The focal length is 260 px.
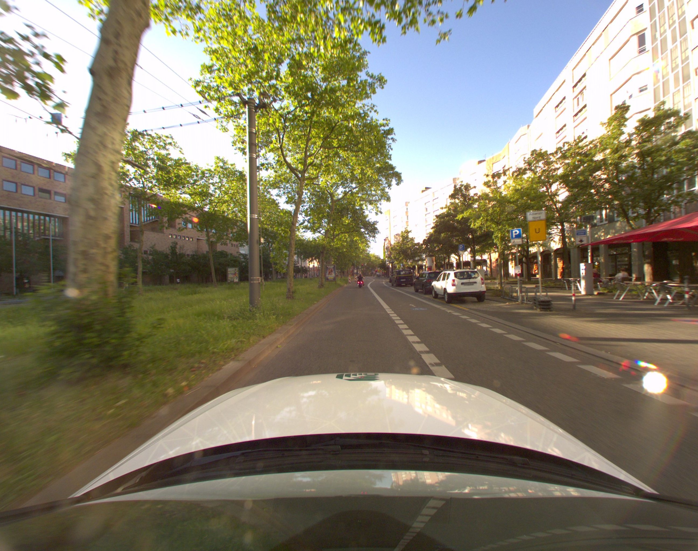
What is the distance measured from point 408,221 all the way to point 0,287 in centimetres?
7479

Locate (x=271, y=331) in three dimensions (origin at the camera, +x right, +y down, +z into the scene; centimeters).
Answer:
(-197, 136, 624)

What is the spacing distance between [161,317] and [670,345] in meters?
8.71

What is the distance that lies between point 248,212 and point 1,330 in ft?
24.6

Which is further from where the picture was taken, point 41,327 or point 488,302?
point 488,302

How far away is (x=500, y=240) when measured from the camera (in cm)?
1404

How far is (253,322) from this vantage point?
675 centimetres

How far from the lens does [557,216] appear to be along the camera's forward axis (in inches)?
661

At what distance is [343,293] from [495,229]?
11.1 meters

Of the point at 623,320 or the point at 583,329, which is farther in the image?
the point at 623,320

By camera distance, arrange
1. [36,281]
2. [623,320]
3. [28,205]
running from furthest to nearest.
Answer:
[36,281]
[28,205]
[623,320]

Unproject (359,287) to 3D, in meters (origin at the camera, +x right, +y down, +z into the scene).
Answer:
(0.57, 1.48, 28.33)

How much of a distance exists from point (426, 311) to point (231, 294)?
51.5 feet

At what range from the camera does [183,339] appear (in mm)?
5149

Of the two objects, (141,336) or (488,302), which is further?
(488,302)

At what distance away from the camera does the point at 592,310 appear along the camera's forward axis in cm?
859

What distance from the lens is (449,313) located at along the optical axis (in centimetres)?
945

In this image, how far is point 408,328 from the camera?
281 inches

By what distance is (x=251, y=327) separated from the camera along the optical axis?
6.22 metres

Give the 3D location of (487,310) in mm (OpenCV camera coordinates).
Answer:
(4951, 1353, 9675)

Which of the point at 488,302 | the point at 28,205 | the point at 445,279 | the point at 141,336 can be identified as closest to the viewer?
the point at 141,336

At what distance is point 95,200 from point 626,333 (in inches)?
391

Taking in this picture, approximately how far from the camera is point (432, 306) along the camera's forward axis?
454 inches
